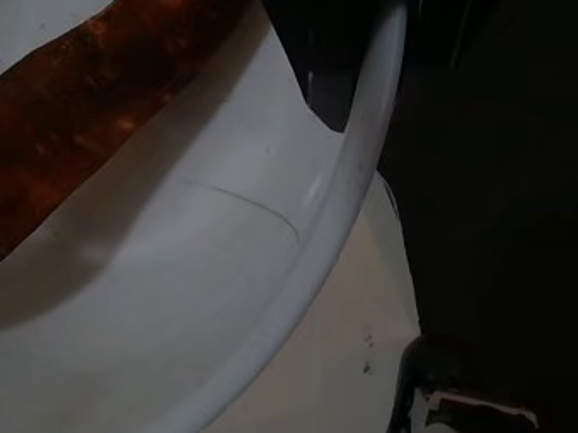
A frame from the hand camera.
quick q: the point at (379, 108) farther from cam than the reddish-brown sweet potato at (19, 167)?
Nope
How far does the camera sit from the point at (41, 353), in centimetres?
12.7 centimetres
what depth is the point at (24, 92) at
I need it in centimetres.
14.9 centimetres
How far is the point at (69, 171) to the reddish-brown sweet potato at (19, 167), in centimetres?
1.0 centimetres
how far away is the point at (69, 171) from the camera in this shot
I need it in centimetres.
15.1 centimetres
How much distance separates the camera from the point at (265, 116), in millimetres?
123 millimetres
